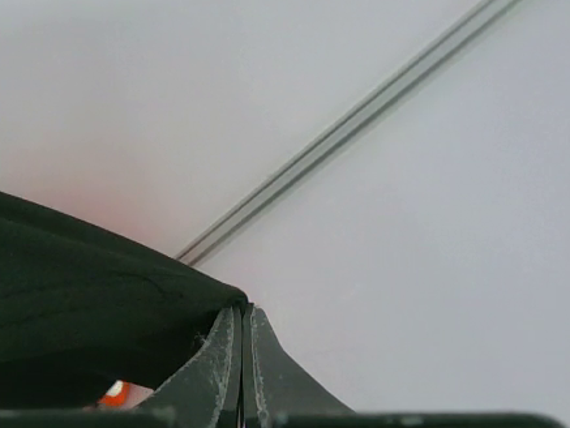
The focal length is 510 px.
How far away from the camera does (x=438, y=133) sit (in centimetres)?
62.2

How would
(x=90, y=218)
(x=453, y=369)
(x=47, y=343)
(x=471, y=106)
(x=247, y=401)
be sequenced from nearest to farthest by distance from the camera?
(x=247, y=401) → (x=47, y=343) → (x=453, y=369) → (x=471, y=106) → (x=90, y=218)

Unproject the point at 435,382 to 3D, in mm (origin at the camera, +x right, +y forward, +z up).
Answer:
(138, 470, -156)

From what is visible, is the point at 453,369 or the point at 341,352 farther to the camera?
the point at 341,352

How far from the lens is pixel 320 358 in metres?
0.555

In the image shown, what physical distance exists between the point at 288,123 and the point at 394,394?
0.394 metres

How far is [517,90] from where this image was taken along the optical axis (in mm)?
582

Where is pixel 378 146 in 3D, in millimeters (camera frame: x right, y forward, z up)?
(121, 677, 86)

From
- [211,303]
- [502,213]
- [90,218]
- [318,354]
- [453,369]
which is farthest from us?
[90,218]

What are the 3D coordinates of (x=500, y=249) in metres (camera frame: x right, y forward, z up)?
(0.204, 0.497, -0.035)

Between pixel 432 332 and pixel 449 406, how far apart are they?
0.071m

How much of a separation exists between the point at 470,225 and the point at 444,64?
0.246 metres

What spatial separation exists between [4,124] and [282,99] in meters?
0.373

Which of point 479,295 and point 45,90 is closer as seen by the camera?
point 479,295

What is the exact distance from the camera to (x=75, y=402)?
0.792 feet

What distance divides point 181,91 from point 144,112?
0.059 meters

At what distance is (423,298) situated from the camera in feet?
1.703

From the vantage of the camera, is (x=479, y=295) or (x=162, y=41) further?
(x=162, y=41)

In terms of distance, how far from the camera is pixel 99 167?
0.718 metres

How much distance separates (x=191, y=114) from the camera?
692mm

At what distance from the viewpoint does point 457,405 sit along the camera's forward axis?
1.478ft

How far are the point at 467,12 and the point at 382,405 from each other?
0.484m

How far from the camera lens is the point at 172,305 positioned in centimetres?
20.7
